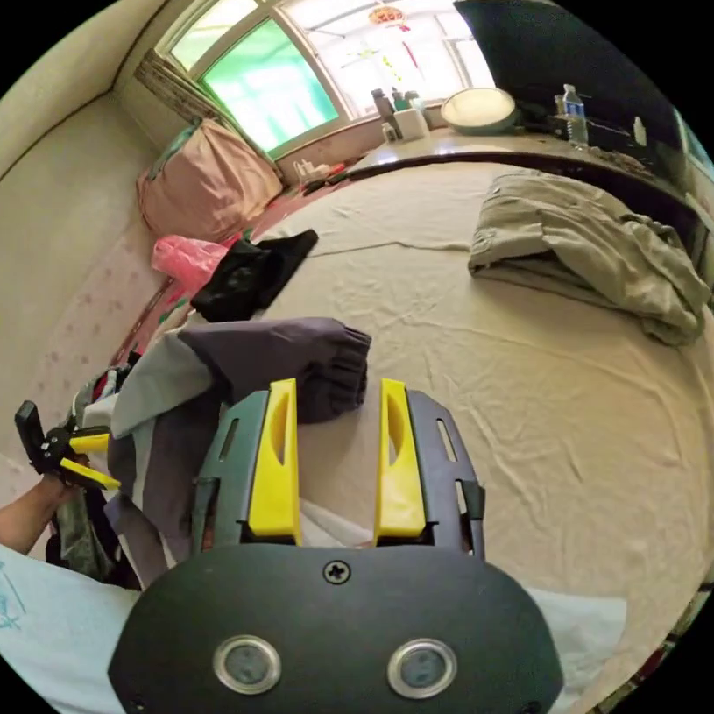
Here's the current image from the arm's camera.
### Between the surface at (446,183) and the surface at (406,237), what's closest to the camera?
The surface at (406,237)

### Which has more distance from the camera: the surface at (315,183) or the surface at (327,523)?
The surface at (315,183)

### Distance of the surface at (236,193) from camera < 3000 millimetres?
Yes

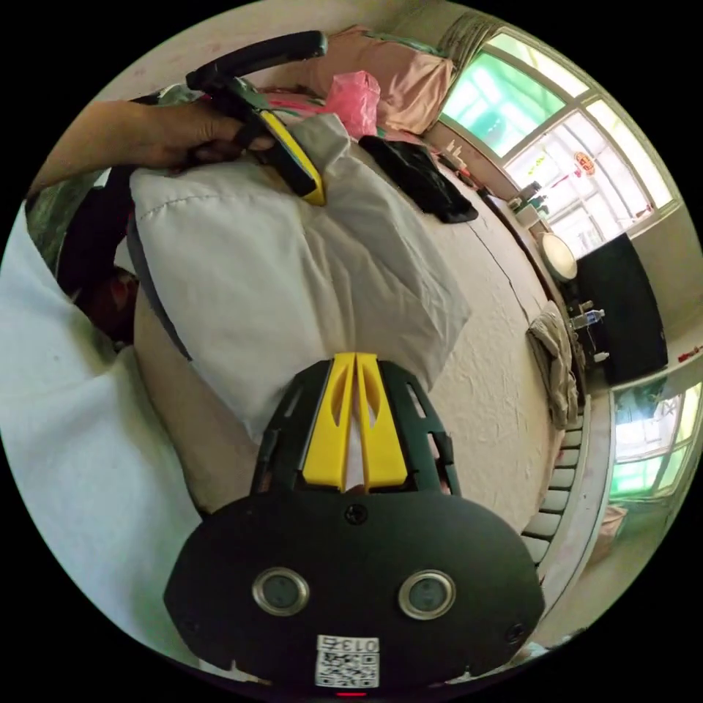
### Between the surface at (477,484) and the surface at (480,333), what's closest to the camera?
The surface at (477,484)

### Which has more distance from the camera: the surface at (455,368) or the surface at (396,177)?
The surface at (396,177)

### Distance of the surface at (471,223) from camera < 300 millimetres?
No

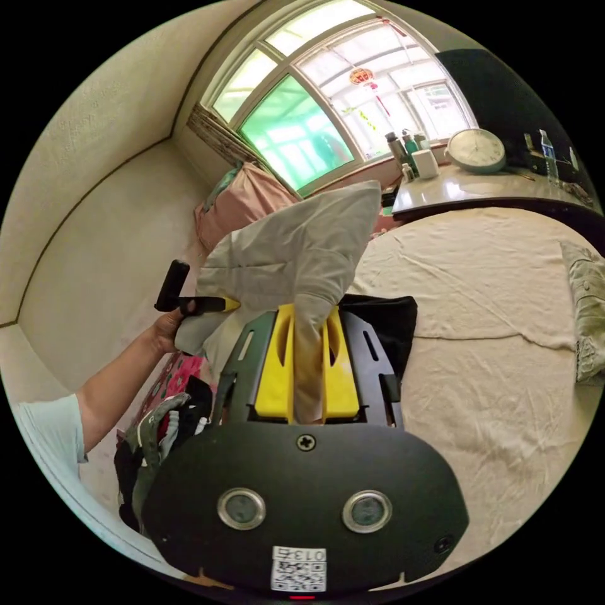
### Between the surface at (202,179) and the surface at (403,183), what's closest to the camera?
The surface at (403,183)

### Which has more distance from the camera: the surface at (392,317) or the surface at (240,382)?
The surface at (392,317)

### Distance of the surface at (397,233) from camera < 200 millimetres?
No

